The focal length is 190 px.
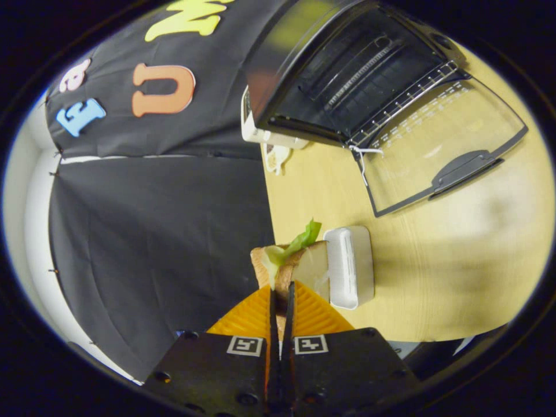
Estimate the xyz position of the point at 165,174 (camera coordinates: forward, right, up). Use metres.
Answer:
(0.760, -0.539, 0.191)

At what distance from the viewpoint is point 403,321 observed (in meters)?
0.19

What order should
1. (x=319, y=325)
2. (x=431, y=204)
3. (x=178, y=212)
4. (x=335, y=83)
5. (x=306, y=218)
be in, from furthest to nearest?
(x=178, y=212), (x=306, y=218), (x=335, y=83), (x=431, y=204), (x=319, y=325)

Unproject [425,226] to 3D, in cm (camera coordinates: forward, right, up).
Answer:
(20.2, 21.0, -2.8)

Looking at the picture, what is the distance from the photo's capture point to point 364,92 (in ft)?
0.78

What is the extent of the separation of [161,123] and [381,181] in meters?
0.79

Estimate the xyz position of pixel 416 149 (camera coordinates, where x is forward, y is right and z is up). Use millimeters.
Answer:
(205, 205, 102)

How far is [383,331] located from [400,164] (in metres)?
0.33

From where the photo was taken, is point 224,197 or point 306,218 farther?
point 224,197

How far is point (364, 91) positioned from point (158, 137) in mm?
783

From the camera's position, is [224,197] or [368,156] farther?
[224,197]

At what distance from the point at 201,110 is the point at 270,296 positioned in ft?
2.39

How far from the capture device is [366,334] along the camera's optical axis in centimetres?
5.9

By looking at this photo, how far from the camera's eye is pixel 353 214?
1.115 feet

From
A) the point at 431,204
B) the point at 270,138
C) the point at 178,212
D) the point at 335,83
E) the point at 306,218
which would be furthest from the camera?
the point at 178,212

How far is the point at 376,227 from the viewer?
288 millimetres

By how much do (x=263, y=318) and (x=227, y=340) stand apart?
33 mm

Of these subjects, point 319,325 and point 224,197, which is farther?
point 224,197

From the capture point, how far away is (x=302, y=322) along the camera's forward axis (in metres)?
0.09

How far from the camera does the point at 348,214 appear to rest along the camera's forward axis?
350 millimetres

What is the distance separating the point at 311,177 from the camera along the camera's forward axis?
0.45 meters

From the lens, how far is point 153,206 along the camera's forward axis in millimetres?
719

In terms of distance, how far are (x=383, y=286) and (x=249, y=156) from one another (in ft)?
2.66
